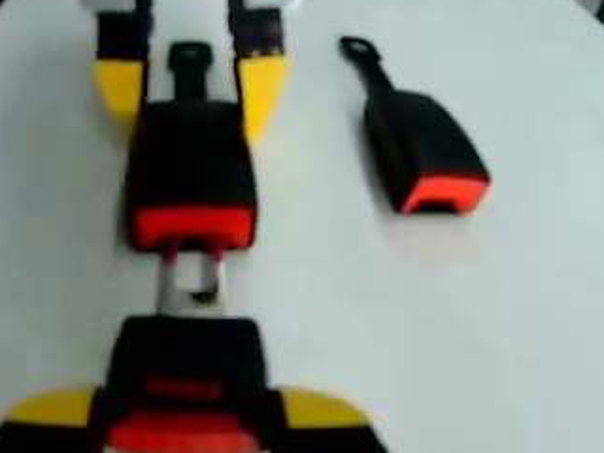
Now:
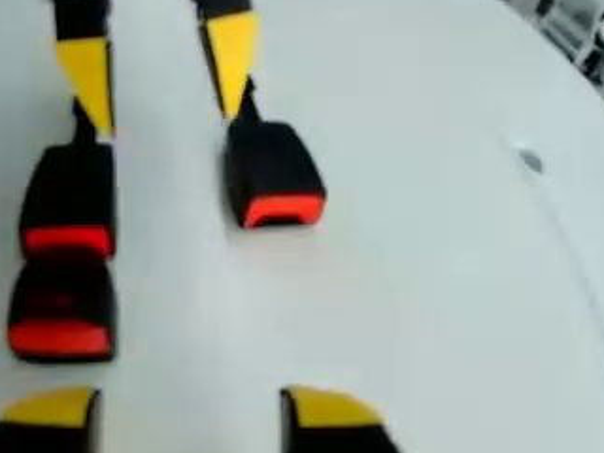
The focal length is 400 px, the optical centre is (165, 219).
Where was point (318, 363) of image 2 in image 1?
[474, 378]
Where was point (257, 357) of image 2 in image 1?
[417, 372]
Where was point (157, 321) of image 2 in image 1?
[307, 326]
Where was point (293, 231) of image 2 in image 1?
[443, 222]
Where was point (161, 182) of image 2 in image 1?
[296, 154]
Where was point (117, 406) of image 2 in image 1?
hidden
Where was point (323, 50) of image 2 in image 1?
[434, 30]
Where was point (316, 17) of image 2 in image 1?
out of view
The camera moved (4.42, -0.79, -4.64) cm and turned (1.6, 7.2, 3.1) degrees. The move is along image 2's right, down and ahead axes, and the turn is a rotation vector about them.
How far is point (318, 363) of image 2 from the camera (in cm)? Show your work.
Same point in image 1: (474, 378)
Lens distortion: too large to triangulate
Estimated depth ≈ 18.8 cm
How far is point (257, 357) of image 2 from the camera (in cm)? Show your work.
Same point in image 1: (417, 372)
Lens distortion: too large to triangulate
Estimated depth ≈ 19.0 cm
